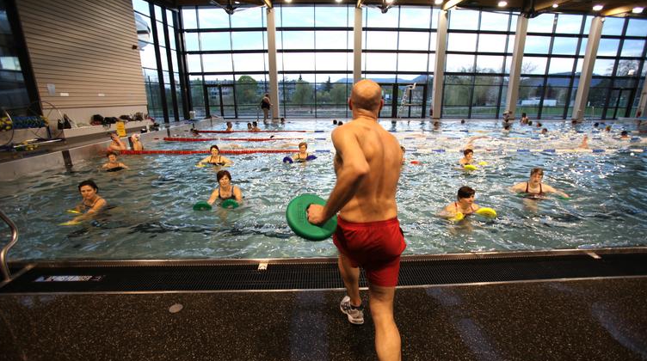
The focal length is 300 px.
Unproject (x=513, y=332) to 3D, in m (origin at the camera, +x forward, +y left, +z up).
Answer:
(1.81, -1.17, -0.93)

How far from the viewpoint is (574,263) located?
2.52 m

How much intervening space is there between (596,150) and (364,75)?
13.0 m

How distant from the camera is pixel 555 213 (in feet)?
15.3

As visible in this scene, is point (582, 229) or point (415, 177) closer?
point (582, 229)

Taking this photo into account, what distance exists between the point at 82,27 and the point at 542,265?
15.2m

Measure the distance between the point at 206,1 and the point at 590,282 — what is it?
20195 millimetres

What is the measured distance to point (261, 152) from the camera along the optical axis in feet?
32.0

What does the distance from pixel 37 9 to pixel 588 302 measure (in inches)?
572

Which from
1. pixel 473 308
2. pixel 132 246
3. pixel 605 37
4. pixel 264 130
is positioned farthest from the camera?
pixel 605 37

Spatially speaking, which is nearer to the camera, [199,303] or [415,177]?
[199,303]

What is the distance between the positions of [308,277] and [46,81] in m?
12.1

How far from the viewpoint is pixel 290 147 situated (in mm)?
10691

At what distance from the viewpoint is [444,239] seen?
3934mm

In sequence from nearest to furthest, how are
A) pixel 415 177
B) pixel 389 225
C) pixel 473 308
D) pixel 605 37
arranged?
pixel 389 225, pixel 473 308, pixel 415 177, pixel 605 37

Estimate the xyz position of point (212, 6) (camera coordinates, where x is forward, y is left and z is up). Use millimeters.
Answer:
(18540, 6641, 10472)

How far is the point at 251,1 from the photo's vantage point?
1743 centimetres

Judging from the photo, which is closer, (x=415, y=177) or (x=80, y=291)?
(x=80, y=291)

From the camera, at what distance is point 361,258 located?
5.09 feet

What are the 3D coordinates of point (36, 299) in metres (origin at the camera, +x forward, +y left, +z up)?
(2.18, 2.04, -0.85)

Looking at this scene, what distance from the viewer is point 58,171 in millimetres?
7270

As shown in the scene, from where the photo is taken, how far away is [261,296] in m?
2.20

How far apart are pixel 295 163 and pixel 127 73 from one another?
10555 mm
